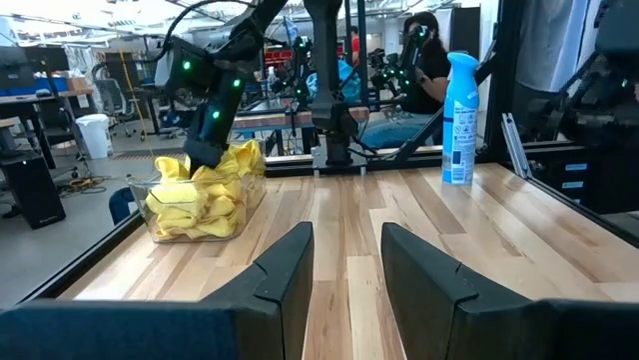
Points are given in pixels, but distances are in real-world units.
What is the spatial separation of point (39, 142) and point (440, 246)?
4.391 metres

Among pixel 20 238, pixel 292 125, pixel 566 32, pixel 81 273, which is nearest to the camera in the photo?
pixel 81 273

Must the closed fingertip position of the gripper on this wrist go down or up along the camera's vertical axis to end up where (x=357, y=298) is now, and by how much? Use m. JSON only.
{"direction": "down", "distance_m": 0.108}

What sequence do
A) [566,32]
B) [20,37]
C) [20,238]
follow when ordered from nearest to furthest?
[566,32] < [20,238] < [20,37]

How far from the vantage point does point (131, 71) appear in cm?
400.3

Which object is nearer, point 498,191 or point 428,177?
point 498,191

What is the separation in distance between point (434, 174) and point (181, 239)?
0.517m

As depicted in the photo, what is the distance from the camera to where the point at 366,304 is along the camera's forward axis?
34.9 cm

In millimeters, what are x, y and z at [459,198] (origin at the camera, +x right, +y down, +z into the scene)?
(248, 27, 580)

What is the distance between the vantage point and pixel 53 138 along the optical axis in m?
3.729

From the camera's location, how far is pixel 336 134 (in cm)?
72.8

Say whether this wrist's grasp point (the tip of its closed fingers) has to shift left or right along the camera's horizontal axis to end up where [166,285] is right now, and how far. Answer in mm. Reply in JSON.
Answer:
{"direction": "left", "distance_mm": 208}

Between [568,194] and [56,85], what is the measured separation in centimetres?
472.3

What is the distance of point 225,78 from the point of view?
0.496 metres

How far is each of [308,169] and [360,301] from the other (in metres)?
0.455

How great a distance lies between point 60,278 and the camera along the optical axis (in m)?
0.417

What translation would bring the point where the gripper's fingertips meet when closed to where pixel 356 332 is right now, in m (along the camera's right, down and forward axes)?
(0.024, 0.126, 0.205)

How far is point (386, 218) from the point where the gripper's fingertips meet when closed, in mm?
432

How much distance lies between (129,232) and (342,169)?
0.442m

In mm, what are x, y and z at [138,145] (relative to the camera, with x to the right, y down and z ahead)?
(-2501, -518, 4380)

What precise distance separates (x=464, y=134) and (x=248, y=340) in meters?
0.622

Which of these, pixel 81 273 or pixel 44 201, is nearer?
pixel 81 273

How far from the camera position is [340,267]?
41.5cm

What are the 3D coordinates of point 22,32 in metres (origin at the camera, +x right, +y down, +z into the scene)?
(-3.309, -1.668, 3.549)

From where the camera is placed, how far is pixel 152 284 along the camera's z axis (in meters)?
0.413

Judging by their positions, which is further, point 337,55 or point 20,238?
point 20,238

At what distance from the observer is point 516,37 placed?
64.2 centimetres
